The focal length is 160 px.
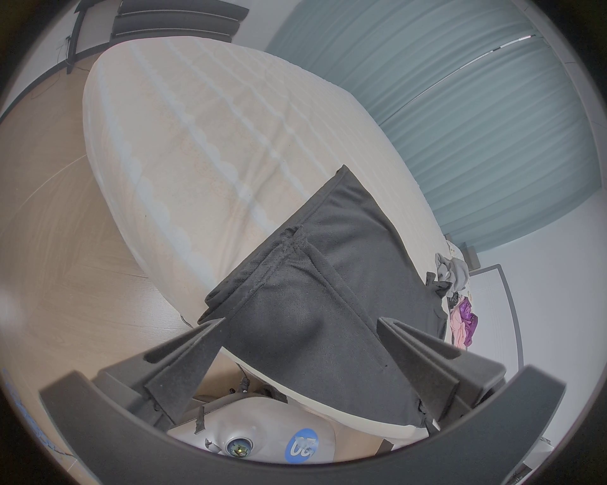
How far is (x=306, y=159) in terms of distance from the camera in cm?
23.6

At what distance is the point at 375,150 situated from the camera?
20.80 inches

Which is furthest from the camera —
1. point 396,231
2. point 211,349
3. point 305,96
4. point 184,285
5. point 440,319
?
point 440,319

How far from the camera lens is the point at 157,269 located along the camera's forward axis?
10.8 cm

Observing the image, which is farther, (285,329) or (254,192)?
(254,192)

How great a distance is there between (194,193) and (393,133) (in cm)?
170.1

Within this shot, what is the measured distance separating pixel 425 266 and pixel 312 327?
0.48 meters

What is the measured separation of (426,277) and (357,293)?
15.27 inches

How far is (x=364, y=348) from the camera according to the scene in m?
0.17

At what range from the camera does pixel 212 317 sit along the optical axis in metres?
0.11

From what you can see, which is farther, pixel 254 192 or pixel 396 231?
pixel 396 231

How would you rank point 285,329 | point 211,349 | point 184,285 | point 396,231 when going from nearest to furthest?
point 211,349 < point 184,285 < point 285,329 < point 396,231

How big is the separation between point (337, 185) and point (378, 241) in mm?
122

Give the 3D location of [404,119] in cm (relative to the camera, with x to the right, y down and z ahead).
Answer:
(88.9, -108.1, 107.4)

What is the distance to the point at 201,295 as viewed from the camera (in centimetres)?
11.4

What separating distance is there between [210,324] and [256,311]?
0.05 metres

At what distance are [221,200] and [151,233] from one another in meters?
0.07

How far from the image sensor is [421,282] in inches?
14.27

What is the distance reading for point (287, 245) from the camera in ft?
0.53

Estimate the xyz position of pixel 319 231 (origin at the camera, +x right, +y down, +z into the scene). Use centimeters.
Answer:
(2.0, -1.4, 19.4)

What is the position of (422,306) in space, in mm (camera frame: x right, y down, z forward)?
(290, 153, 328)

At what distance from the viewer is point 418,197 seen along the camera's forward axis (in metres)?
0.80

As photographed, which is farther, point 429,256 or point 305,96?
point 429,256
